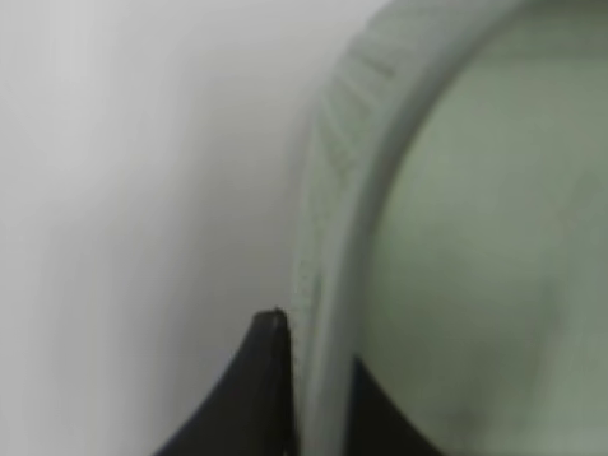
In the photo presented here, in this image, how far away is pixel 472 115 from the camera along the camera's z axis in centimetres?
18.0

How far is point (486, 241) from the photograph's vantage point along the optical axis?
18.9cm

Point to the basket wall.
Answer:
(372, 178)

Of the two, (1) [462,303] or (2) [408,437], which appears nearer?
(2) [408,437]

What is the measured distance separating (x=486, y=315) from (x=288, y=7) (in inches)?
4.68

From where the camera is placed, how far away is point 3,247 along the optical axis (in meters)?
0.215

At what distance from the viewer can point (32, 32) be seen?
0.201 metres

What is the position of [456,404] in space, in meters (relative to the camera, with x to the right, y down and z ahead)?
(0.047, 0.054, 0.198)

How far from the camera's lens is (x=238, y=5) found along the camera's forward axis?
8.15 inches

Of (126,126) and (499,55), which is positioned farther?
(126,126)

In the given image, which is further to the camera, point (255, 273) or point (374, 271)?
point (255, 273)

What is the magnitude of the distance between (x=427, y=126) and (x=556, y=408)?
9.9cm

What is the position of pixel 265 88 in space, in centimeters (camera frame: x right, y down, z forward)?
(-1.3, -4.8, 21.4)

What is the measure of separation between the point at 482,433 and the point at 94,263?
14.1 centimetres

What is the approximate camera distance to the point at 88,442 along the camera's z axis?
234 millimetres

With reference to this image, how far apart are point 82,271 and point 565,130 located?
0.165m

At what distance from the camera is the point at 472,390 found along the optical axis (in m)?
0.198

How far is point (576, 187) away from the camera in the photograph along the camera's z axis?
0.623 feet
